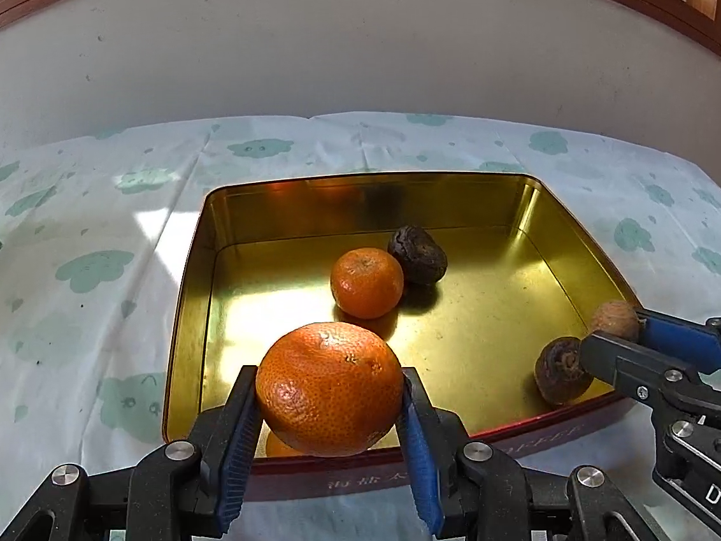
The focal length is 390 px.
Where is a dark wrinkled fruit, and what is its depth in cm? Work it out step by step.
Pixel: (421, 258)
Endpoints: (400, 228), (436, 282)
Apparent size = sqrt((436 - 400)^2 + (282 - 228)^2) = 65 px
Real size: about 3.9 cm
Distance from the camera = focal length * real size / apparent size = 390 * 3.9 / 65 = 23.4 cm
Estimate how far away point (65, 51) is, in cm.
46.9
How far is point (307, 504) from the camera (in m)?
0.150
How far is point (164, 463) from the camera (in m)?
0.070
